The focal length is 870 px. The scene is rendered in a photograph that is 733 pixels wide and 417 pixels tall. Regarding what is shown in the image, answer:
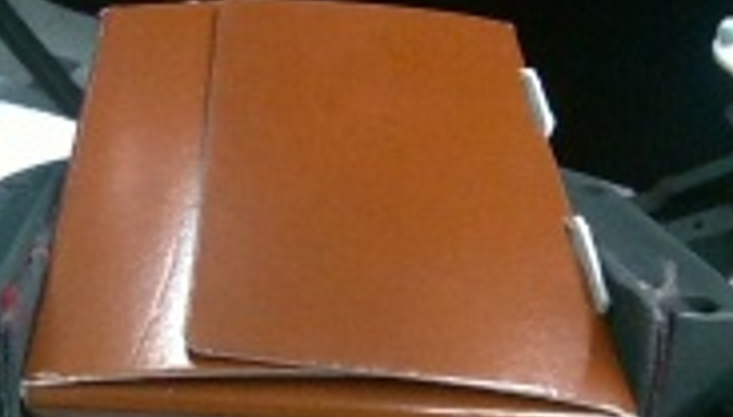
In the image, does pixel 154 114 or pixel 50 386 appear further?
pixel 154 114

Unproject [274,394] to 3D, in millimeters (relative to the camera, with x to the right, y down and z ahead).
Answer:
(-8, 16, 75)

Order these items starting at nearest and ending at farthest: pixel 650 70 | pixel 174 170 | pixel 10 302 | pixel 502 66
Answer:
pixel 10 302, pixel 174 170, pixel 502 66, pixel 650 70

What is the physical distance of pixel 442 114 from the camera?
10.4cm

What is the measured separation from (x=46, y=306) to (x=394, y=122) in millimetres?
45

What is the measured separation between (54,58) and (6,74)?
0.137 metres

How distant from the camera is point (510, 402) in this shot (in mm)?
78

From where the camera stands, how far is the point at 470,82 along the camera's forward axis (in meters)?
0.112

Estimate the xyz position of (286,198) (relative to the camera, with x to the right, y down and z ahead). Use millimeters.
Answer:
(-9, -1, 90)

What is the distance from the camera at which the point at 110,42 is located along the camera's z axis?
4.50 inches

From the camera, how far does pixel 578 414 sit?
0.257ft

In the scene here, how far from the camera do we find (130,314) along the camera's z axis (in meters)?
0.078

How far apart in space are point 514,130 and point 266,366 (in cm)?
4.5

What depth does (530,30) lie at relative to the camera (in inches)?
47.65

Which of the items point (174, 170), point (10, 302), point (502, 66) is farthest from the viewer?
point (502, 66)

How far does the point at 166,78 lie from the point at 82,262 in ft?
0.107

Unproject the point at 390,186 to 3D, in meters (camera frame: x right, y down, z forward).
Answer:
(0.002, -0.002, 0.094)

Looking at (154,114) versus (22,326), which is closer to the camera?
(22,326)

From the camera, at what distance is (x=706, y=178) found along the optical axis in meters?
0.306

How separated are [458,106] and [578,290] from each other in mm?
29

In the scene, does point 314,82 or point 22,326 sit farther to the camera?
point 314,82

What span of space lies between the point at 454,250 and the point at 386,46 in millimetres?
38

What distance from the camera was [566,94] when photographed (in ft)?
4.104
